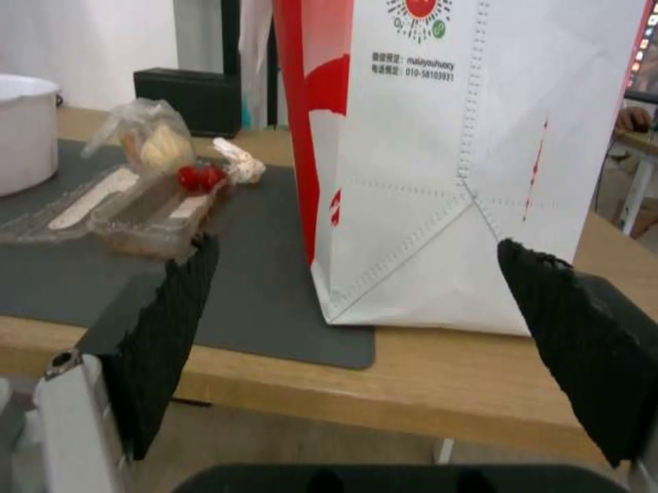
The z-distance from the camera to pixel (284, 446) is 111.1 cm.
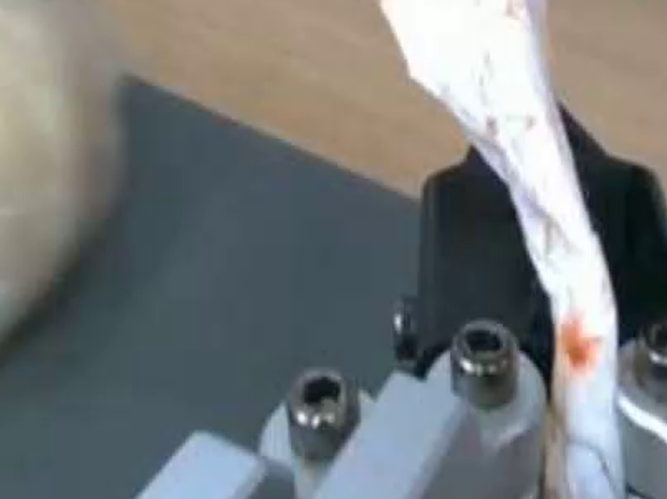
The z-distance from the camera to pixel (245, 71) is 27.1 cm.
